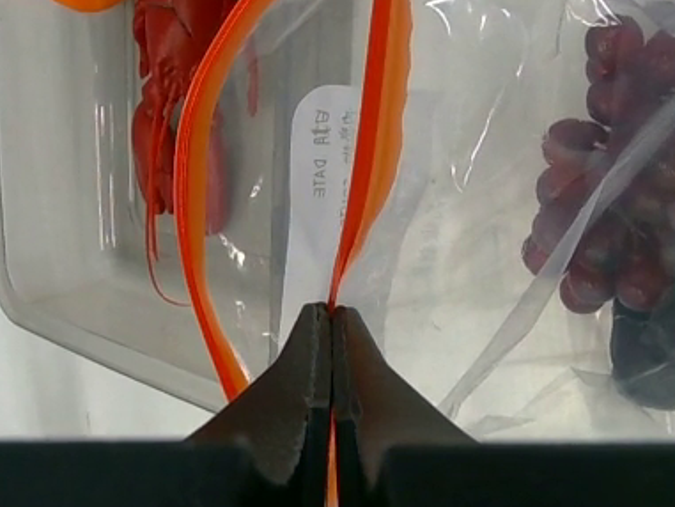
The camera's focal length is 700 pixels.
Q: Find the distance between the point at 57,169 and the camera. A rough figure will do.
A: about 53 cm
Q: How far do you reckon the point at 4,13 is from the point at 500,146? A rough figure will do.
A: about 37 cm
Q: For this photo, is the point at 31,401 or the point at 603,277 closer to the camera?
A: the point at 603,277
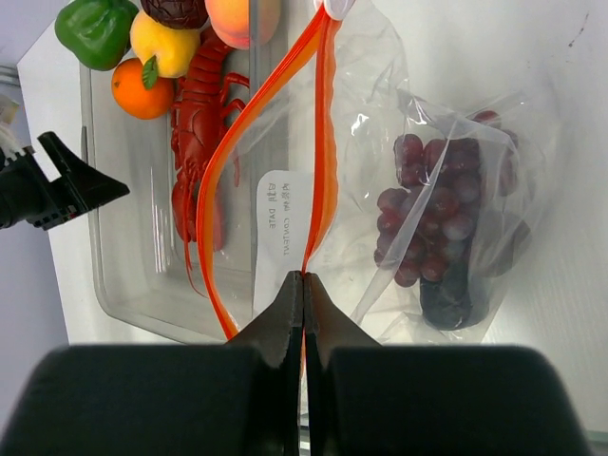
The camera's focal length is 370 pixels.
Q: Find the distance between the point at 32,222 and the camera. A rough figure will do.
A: about 45 cm
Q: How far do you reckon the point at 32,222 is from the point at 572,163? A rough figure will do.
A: about 57 cm
